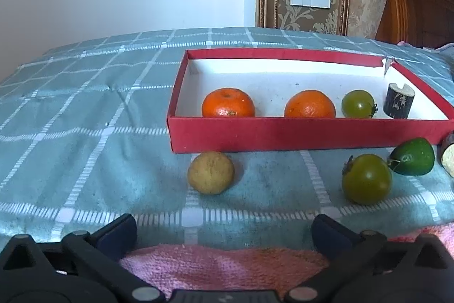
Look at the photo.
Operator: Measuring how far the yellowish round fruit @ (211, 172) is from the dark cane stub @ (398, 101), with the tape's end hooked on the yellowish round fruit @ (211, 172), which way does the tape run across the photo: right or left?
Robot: right
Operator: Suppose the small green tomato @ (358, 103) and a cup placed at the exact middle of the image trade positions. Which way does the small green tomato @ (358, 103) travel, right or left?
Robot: left
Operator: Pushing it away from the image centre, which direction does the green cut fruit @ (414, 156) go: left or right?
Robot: right
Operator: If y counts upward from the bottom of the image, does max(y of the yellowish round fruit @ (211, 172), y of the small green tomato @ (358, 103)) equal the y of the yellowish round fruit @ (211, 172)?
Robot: no
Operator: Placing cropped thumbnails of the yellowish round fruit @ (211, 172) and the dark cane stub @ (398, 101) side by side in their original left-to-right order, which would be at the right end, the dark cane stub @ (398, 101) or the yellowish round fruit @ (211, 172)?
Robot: the dark cane stub
